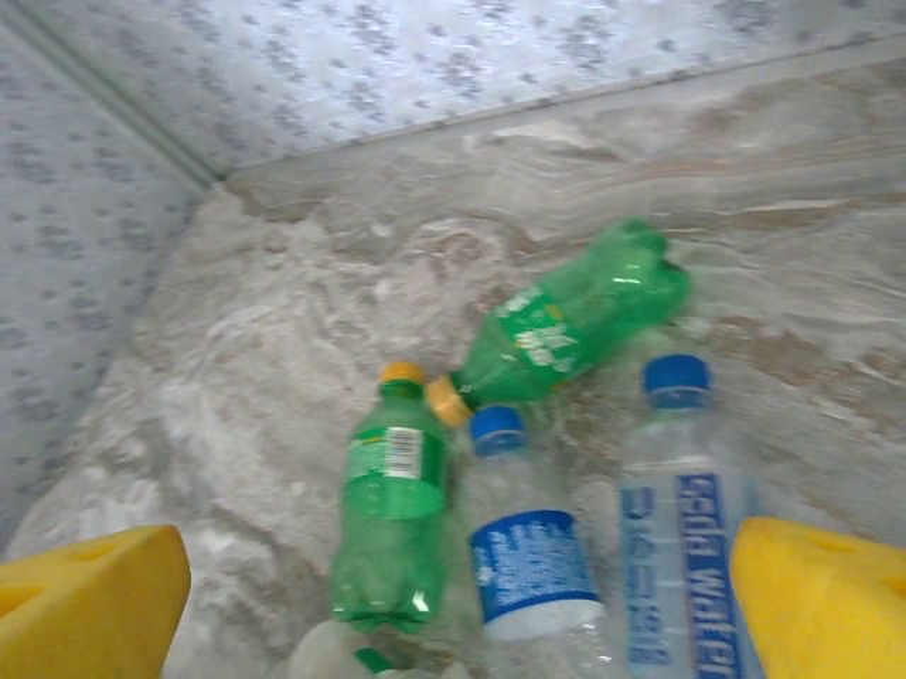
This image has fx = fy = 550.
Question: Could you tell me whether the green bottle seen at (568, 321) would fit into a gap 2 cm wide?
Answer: No.

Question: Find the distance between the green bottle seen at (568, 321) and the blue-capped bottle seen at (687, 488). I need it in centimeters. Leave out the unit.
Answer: 10.4

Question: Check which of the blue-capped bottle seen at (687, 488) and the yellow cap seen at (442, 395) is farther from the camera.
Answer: yellow cap

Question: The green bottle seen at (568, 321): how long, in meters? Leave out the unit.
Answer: 0.154

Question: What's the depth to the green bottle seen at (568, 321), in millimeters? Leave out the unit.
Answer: 293

